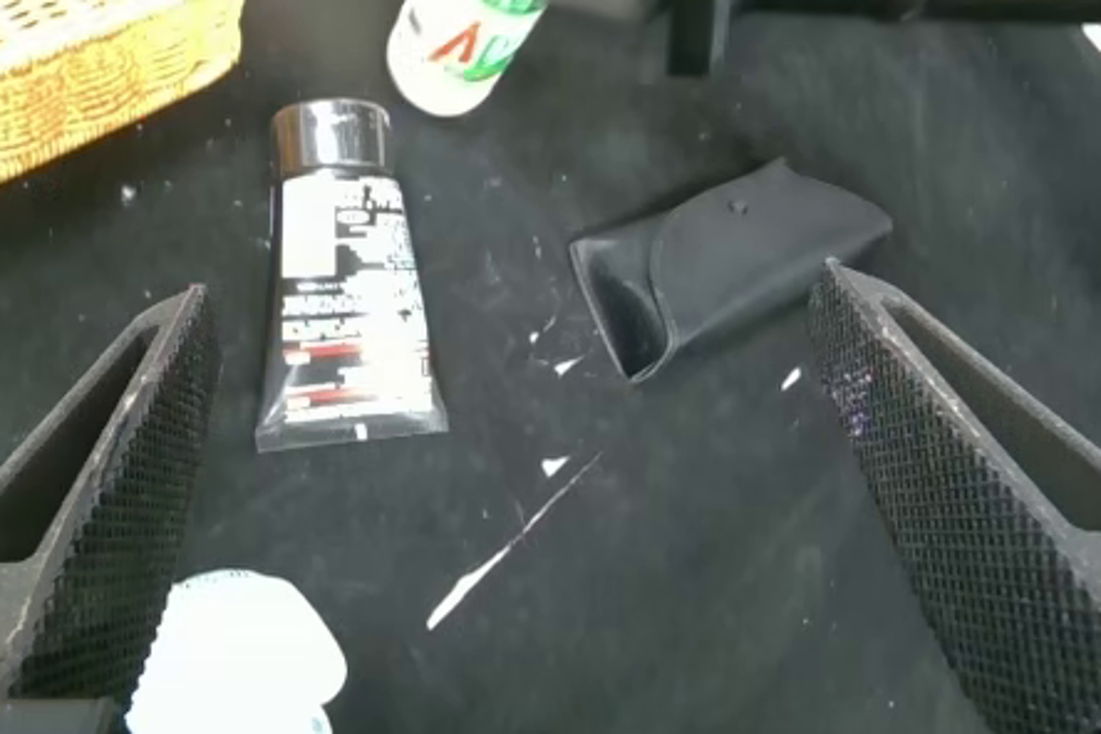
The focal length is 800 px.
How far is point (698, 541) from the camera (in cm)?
34.5
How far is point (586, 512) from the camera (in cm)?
33.2
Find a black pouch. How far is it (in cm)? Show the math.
Pixel: (698, 269)
Edges: (704, 194), (765, 316)
Size in pixels = √((765 - 704)² + (316 - 194)²) = 136 px
True size ≈ 6.5 cm
Depth = focal length × true size / size in pixels = 800 × 6.5 / 136 = 38.2 cm
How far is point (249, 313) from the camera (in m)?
0.31
